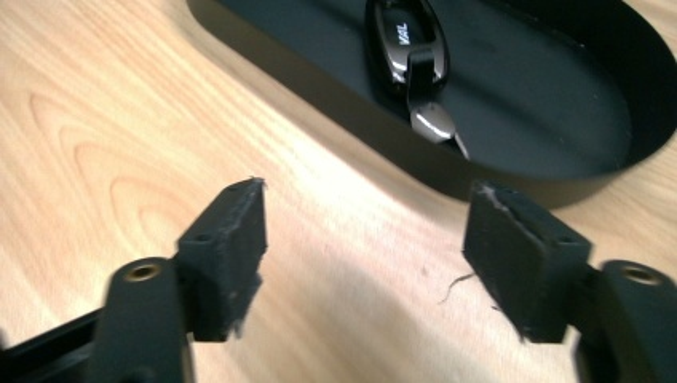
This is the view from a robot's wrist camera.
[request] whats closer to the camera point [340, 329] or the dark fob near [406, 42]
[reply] point [340, 329]
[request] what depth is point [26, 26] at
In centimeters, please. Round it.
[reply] Somewhere near 20 cm.
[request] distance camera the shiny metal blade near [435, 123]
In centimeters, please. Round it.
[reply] It's about 16 cm away.
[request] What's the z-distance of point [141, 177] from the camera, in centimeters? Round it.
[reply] It's 16 cm away.
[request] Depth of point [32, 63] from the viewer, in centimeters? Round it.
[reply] Its depth is about 19 cm.
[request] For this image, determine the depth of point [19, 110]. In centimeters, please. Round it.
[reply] I'd estimate 17 cm.
